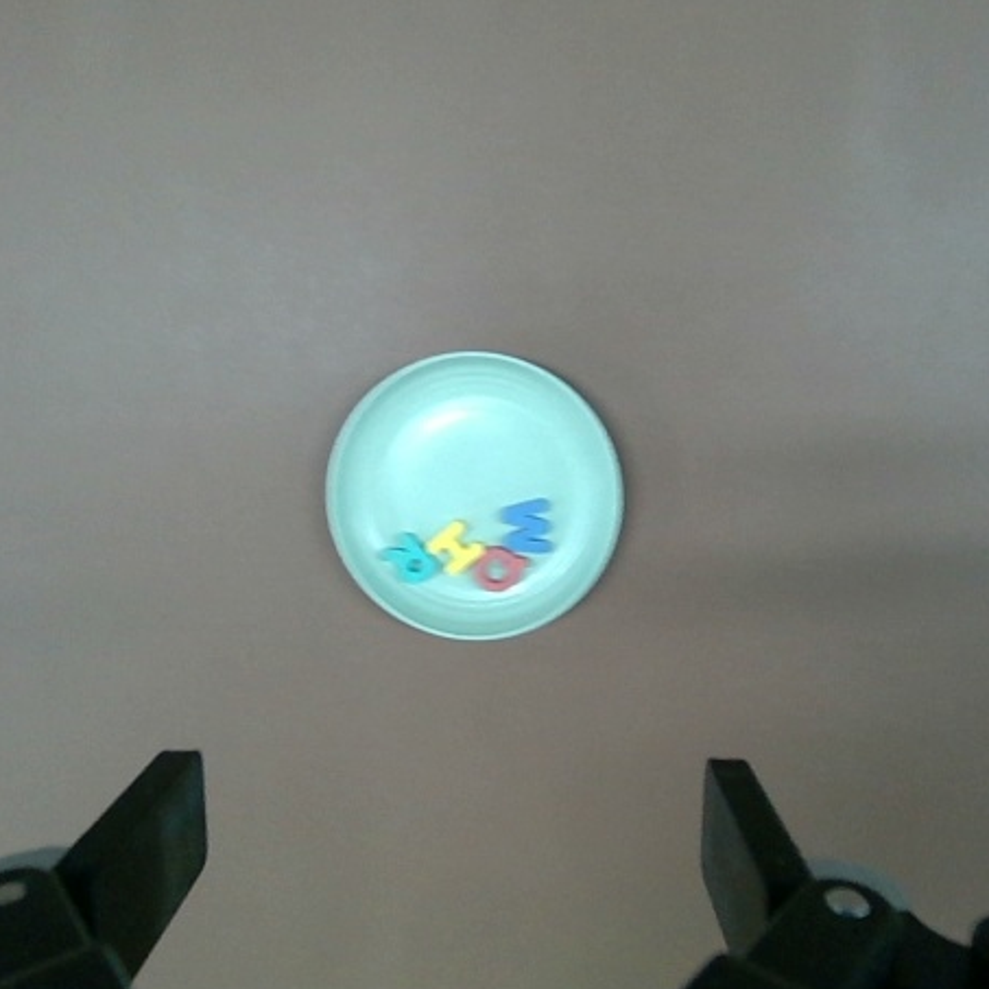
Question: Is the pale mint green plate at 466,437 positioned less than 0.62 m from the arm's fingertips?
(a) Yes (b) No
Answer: a

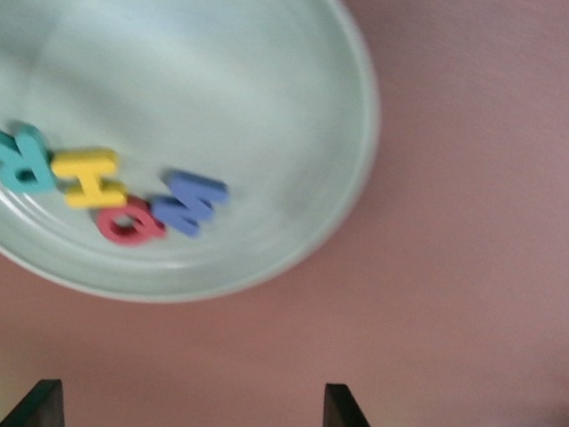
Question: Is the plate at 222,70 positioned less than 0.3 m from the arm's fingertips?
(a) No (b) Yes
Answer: b

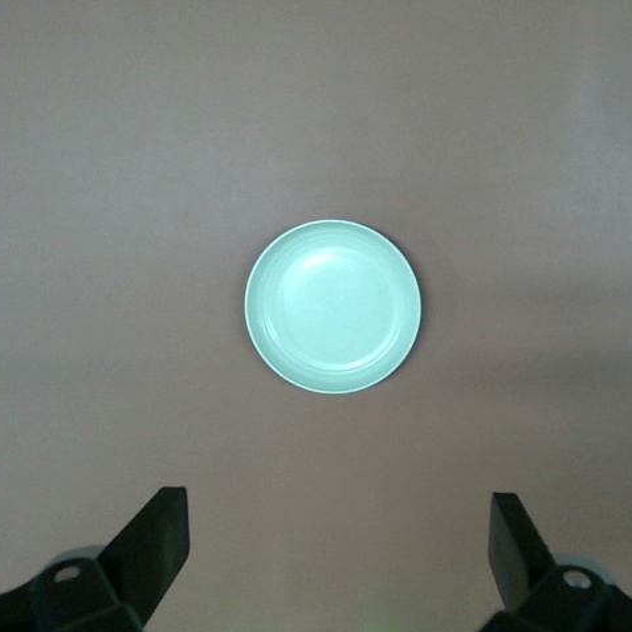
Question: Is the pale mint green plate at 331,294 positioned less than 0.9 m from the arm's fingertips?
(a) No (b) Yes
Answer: b

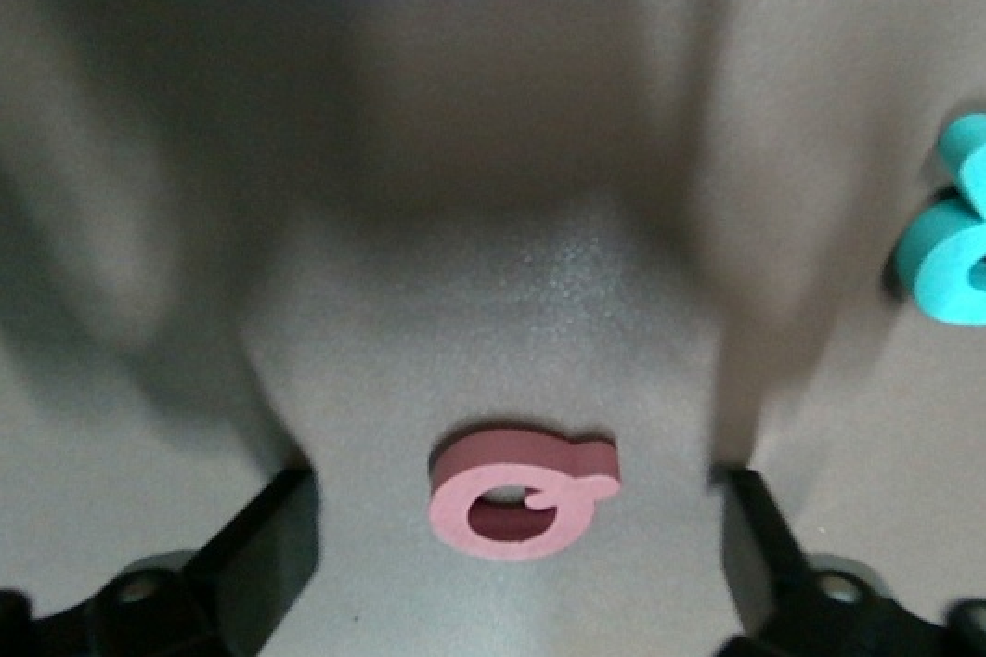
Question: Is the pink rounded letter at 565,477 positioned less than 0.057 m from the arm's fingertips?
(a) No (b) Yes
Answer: b

